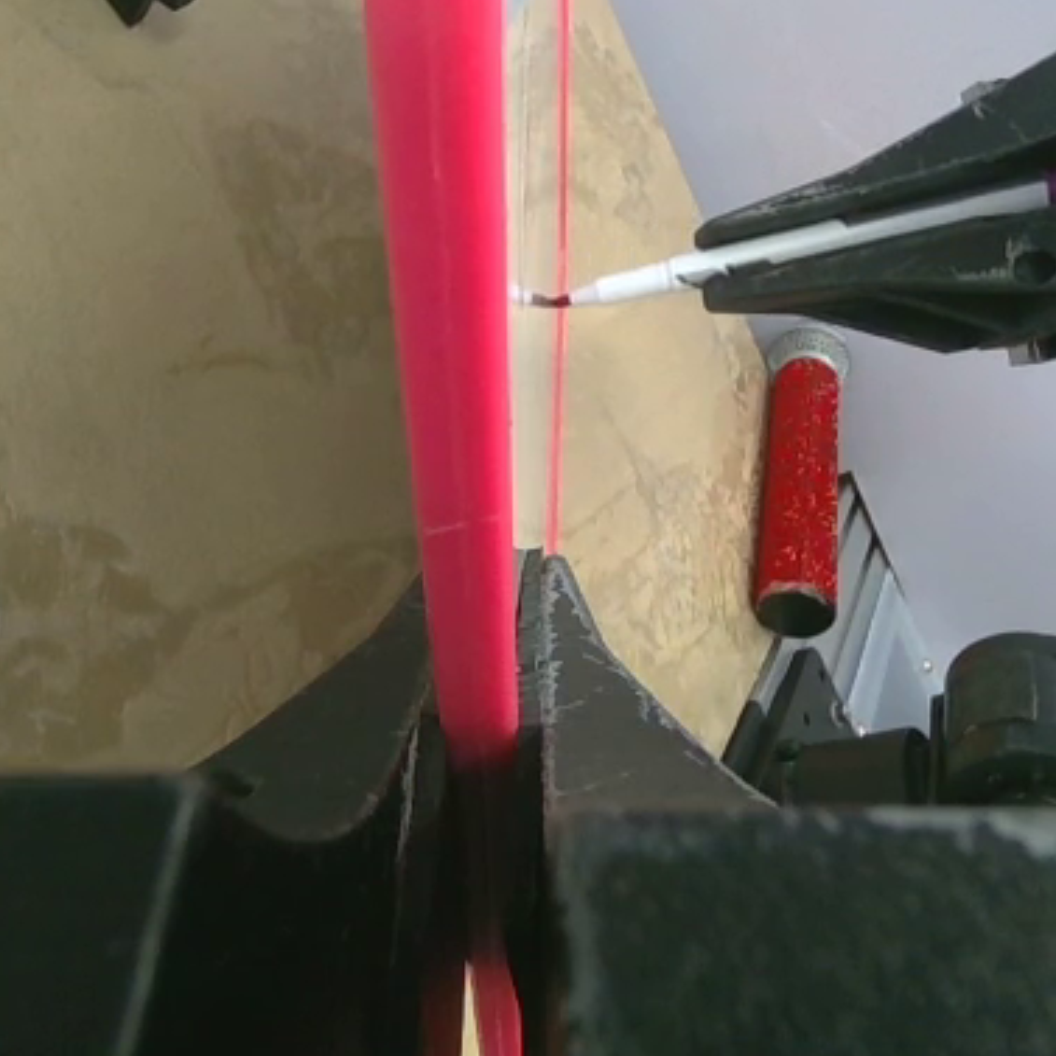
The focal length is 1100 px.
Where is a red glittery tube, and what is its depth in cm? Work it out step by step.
Pixel: (799, 505)
Edges: (762, 479), (834, 483)
Size in pixels = √((834 - 762)² + (483 - 479)²) = 72 px
True size ≈ 3.9 cm
Distance from the camera = focal length · true size / size in pixels = 1100 · 3.9 / 72 = 59.6 cm
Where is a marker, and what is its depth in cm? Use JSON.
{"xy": [679, 273], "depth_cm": 27.8}
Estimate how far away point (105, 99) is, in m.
0.28
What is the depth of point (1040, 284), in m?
0.24
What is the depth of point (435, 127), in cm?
6.2
